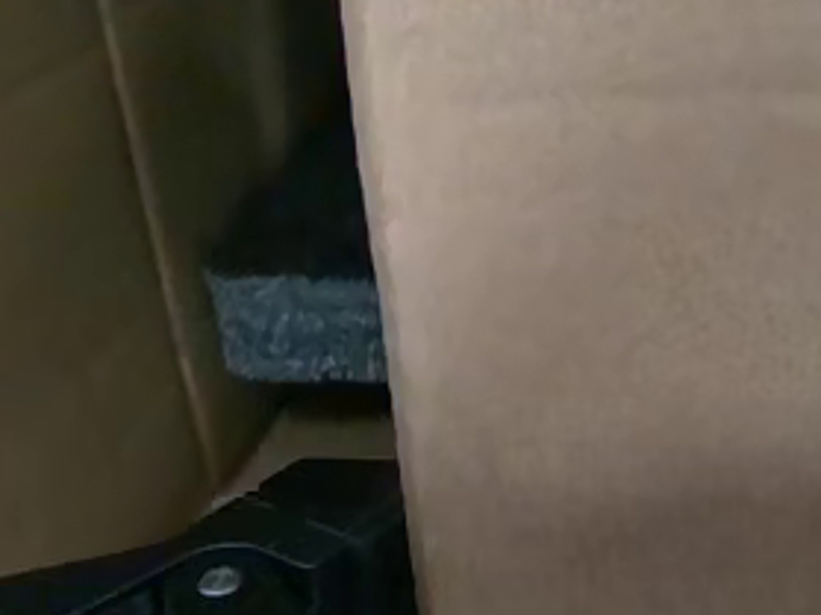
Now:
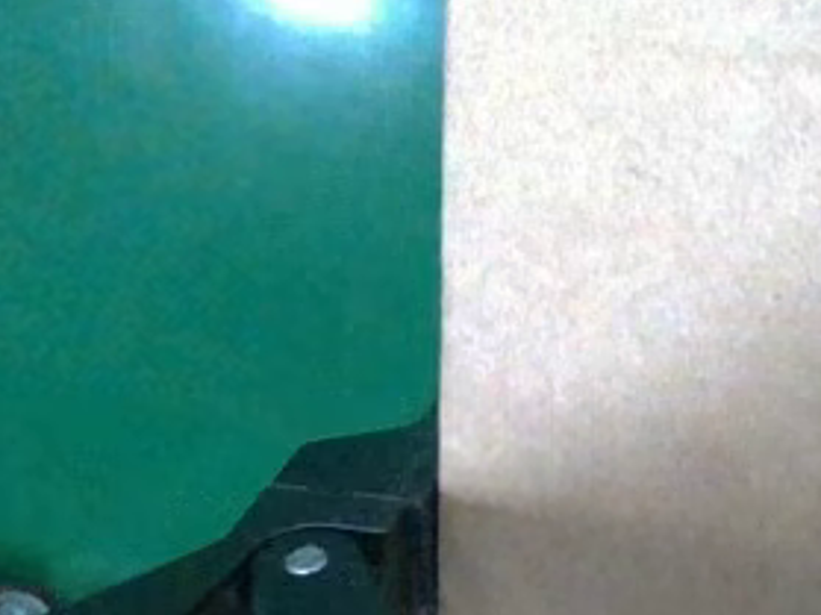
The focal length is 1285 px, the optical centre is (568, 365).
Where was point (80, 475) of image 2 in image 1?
out of view
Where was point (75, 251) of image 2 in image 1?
out of view
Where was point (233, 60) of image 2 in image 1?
out of view
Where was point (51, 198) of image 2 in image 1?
out of view
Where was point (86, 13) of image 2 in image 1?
out of view
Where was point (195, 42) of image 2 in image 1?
out of view
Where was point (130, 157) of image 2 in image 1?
out of view
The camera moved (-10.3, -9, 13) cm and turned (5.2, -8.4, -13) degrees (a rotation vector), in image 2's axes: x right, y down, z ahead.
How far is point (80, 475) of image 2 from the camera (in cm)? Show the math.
Same point in image 1: out of view, so can't triangulate
Estimated depth ≈ 126.2 cm
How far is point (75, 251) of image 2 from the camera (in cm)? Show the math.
Same point in image 1: out of view, so can't triangulate
Estimated depth ≈ 115.4 cm
